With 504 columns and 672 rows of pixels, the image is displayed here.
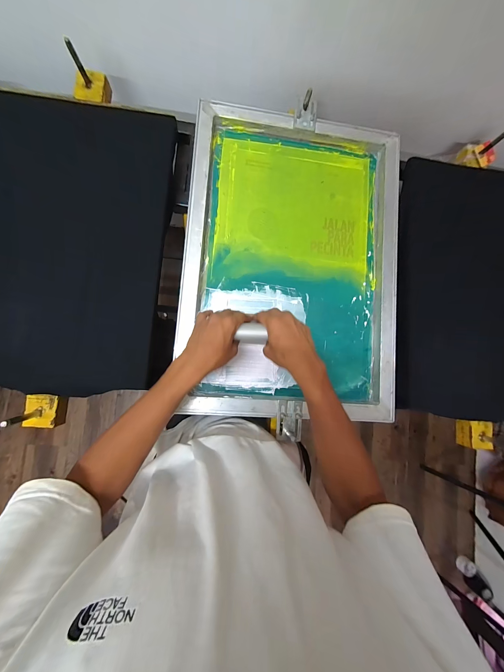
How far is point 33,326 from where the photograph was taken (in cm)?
47.8

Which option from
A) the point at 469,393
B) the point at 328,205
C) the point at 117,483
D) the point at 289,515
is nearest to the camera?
the point at 289,515

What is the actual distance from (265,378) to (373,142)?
601mm

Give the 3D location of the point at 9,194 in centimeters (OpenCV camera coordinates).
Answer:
(-47.1, -27.5, 47.0)

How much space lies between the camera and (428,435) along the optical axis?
1.45 metres

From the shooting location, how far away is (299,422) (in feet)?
1.61

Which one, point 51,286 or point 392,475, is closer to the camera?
point 51,286

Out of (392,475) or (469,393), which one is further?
(392,475)

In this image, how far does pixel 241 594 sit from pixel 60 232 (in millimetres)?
586

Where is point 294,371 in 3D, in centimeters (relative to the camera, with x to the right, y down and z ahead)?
(6.2, 5.2, 35.3)

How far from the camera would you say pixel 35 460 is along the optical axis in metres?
1.24

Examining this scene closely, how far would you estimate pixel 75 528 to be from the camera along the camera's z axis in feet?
0.79

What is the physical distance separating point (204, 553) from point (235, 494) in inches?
2.92

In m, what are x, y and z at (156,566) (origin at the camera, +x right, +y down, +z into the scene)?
(-0.077, 0.185, 0.194)

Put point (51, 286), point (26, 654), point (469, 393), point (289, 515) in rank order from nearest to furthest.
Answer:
point (26, 654) → point (289, 515) → point (51, 286) → point (469, 393)

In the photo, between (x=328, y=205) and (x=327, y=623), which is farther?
(x=328, y=205)

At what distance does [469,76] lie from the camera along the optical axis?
0.64 metres

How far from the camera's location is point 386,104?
0.76 m

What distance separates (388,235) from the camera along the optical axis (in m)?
0.55

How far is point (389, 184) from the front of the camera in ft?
1.83

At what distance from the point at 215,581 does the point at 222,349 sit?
0.24 m

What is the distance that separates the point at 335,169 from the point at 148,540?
28.88 inches
